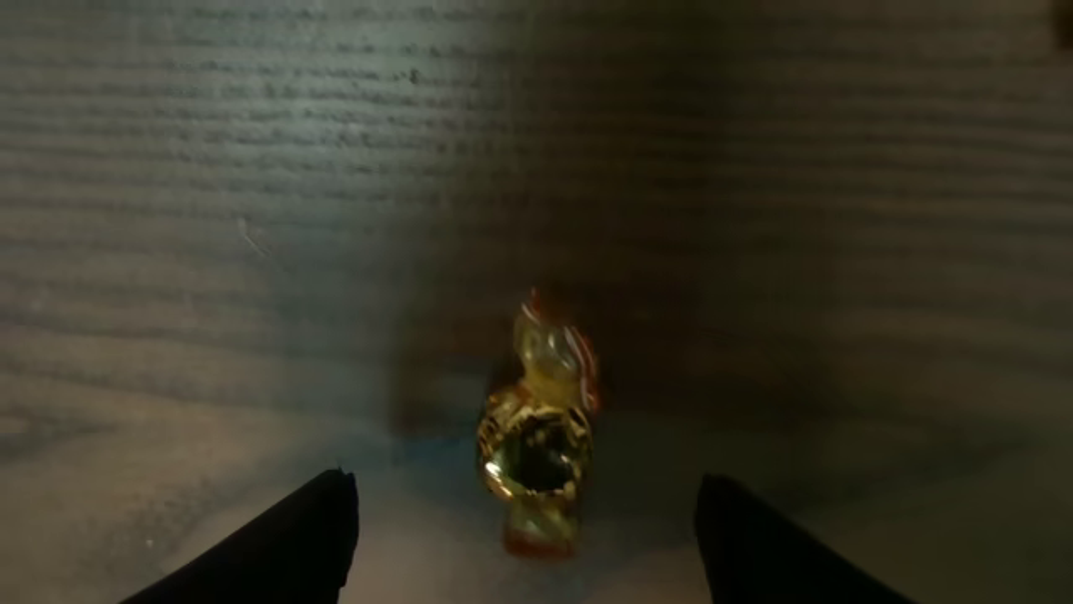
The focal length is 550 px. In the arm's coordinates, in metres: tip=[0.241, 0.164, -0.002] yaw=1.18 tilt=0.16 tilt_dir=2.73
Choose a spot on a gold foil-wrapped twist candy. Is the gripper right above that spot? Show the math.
Gold foil-wrapped twist candy: at (540, 426)
Going straight down, the gripper lands at: (535, 475)
Gap right in the image: about 0.001 m
Gap up in the image: about 0.011 m
Image right, in the arm's axes = (cos(yaw), sin(yaw)) = (cos(1.18), sin(1.18)) = (0.381, 0.925)
Image up, in the arm's axes = (-sin(yaw), cos(yaw)) = (-0.925, 0.381)
Move = gap right * image right + gap up * image up = 0.001 * (0.381, 0.925) + 0.011 * (-0.925, 0.381) = (-0.010, 0.005) m
New position = tip + move = (0.241, 0.164) + (-0.010, 0.005) = (0.231, 0.169) m
Length of the move = sqrt((-0.010)^2 + 0.005^2) = 0.011 m
Lined up (within 0.02 m)? 0.011 < 0.02, so yes
